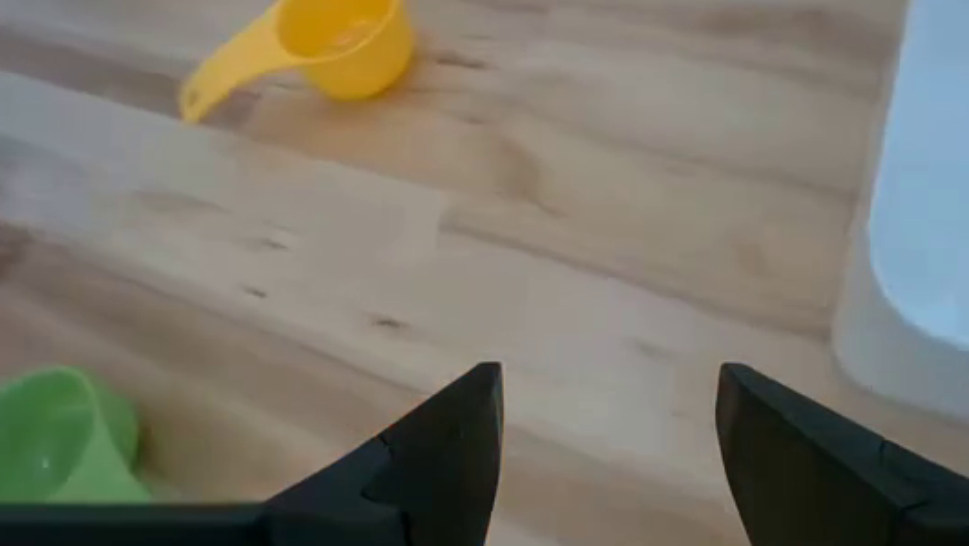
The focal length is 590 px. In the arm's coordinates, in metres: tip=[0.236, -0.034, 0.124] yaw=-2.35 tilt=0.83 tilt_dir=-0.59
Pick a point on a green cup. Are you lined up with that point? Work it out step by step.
Green cup: at (52, 431)
Going straight down, the gripper lands at: (654, 489)
Error right in the image ≈ -0.276 m
Error up in the image ≈ 0.029 m
Image right, in the arm's axes = (cos(yaw), sin(yaw)) = (cos(-2.35), sin(-2.35)) = (-0.703, -0.711)
Image up, in the arm's axes = (-sin(yaw), cos(yaw)) = (0.711, -0.703)
Move = error right * image right + error up * image up = -0.276 * (-0.703, -0.711) + 0.029 * (0.711, -0.703) = (0.215, 0.176) m
New position = tip + move = (0.236, -0.034) + (0.215, 0.176) = (0.451, 0.142) m
Length of the move = sqrt(0.215^2 + 0.176^2) = 0.278 m
Lined up (within 0.02 m)? 0.278 >= 0.02, so no
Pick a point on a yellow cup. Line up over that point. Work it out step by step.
Yellow cup: at (333, 30)
Going straight down, the gripper lands at: (654, 489)
Error right in the image ≈ -0.163 m
Error up in the image ≈ 0.250 m
Image right, in the arm's axes = (cos(yaw), sin(yaw)) = (cos(-2.35), sin(-2.35)) = (-0.703, -0.711)
Image up, in the arm's axes = (-sin(yaw), cos(yaw)) = (0.711, -0.703)
Move = error right * image right + error up * image up = -0.163 * (-0.703, -0.711) + 0.250 * (0.711, -0.703) = (0.292, -0.060) m
New position = tip + move = (0.236, -0.034) + (0.292, -0.060) = (0.528, -0.094) m
Length of the move = sqrt(0.292^2 + (-0.060)^2) = 0.298 m
Lined up before the move (within 0.02 m)? 0.298 >= 0.02, so no
